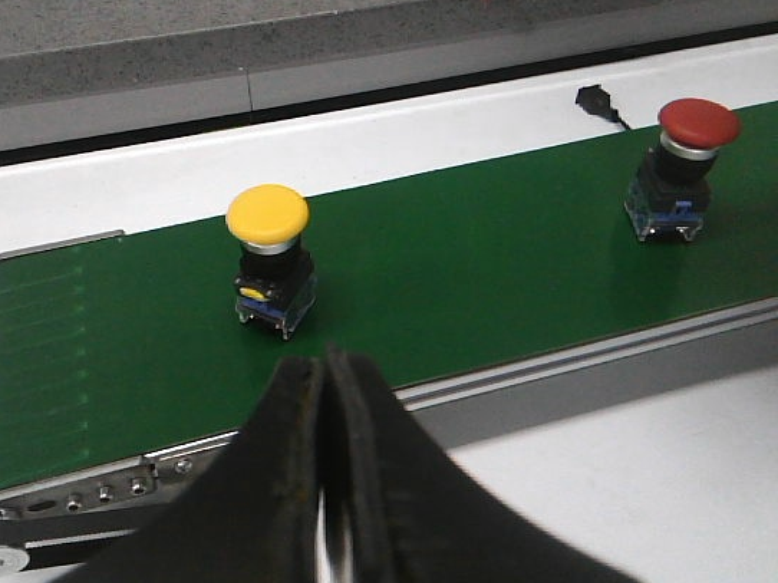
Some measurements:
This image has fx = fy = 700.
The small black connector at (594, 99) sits 59.7 centimetres from the camera.
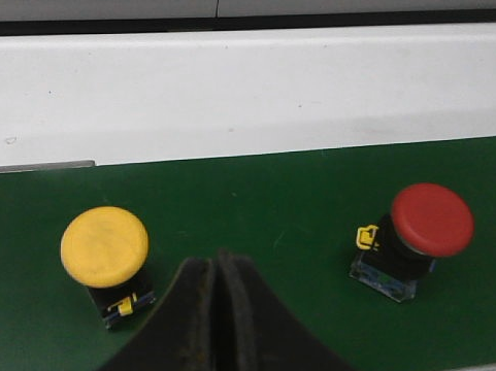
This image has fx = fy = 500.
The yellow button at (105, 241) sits 23.7 centimetres from the camera.
